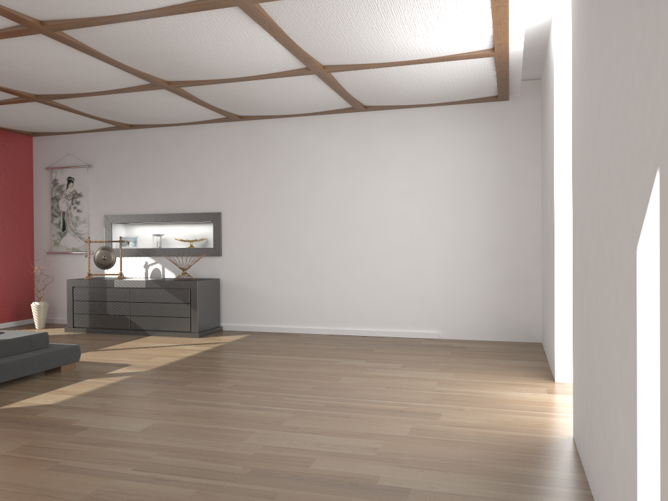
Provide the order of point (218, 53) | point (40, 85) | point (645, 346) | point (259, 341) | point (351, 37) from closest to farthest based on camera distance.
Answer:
point (645, 346), point (351, 37), point (218, 53), point (40, 85), point (259, 341)

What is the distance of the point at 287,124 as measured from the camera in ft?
21.2

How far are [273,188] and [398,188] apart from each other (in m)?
1.43

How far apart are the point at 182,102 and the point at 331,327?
2.79 metres

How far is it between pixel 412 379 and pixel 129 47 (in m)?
3.06

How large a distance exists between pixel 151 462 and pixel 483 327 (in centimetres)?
401

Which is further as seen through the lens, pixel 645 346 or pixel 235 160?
pixel 235 160

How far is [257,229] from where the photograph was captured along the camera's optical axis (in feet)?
21.6

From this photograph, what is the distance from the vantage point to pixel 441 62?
14.5 feet

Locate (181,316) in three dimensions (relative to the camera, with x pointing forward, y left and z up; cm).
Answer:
(624, 164, -71)

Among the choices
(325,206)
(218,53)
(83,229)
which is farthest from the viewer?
(83,229)

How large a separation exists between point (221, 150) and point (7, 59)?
2750 millimetres

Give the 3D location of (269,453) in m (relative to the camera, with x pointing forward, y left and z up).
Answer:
(2.72, 0.31, -0.96)

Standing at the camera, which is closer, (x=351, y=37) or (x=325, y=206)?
(x=351, y=37)

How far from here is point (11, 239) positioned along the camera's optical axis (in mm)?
7156

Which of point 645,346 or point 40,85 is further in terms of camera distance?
point 40,85

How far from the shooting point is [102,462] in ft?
8.63

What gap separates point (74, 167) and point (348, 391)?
17.0ft

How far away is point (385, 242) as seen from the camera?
20.2 feet

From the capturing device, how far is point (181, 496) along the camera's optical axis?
2259 millimetres

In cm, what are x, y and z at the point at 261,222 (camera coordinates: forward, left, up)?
(657, 82, 32)

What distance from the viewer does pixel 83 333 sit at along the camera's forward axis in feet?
21.5

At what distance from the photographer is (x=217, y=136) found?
22.0 ft
